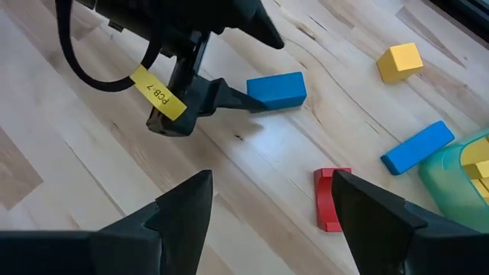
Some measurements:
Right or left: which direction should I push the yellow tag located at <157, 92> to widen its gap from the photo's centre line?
left

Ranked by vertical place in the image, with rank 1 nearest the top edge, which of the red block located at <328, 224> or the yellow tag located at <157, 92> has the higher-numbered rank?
the red block

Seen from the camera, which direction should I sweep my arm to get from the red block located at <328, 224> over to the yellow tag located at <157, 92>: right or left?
left

